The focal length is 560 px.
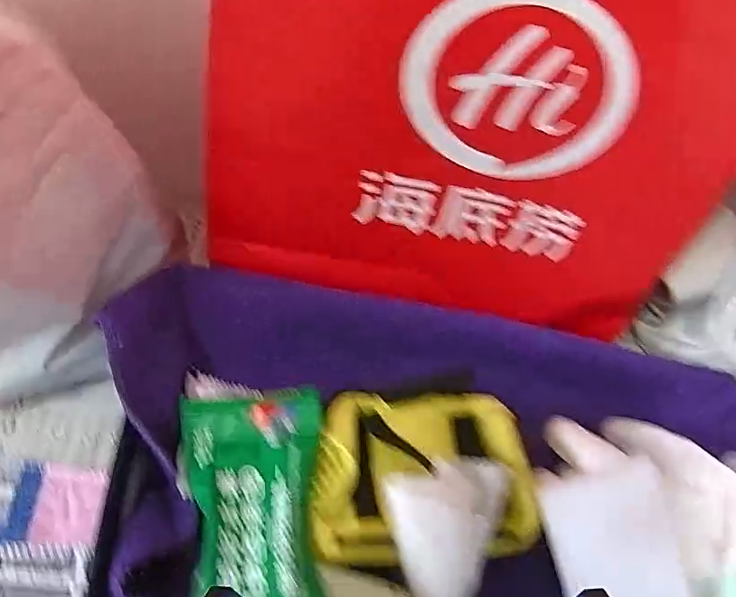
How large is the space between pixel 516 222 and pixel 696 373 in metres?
0.154

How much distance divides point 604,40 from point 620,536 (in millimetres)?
187

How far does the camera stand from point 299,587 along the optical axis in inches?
6.40

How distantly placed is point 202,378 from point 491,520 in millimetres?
136

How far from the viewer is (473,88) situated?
0.193 m

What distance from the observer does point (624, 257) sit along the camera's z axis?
249mm

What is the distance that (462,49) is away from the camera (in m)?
0.184

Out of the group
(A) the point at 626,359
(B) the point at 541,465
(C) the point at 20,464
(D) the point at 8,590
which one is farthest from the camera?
(A) the point at 626,359

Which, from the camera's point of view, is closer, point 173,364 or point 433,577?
point 433,577

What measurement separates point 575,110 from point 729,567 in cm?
19.8

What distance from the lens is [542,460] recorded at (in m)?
0.253

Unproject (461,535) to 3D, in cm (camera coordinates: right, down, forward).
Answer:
(3.4, 8.5, 18.6)

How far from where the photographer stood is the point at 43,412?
0.228 m

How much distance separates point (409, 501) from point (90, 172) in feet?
0.584

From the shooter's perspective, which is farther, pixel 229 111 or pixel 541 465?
pixel 541 465

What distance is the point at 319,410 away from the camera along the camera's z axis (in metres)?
0.220

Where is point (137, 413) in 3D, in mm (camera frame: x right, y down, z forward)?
(-88, 39, 197)

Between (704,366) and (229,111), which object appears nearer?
(229,111)

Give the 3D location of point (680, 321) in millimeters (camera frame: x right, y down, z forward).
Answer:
(192, 5, 309)

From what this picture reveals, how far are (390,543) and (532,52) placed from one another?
7.39 inches

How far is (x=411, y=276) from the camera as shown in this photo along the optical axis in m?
0.262

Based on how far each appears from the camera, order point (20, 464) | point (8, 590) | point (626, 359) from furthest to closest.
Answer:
1. point (626, 359)
2. point (20, 464)
3. point (8, 590)

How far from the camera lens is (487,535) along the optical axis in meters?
0.192
